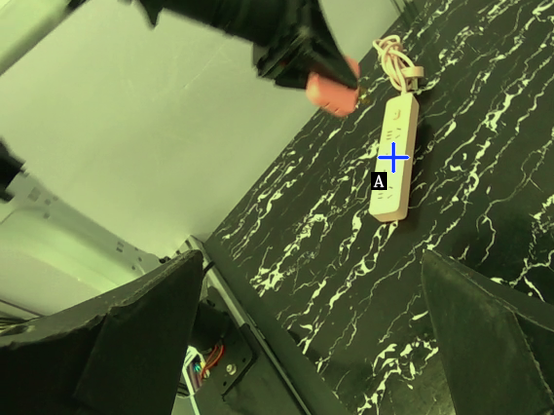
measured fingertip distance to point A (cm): 39.8
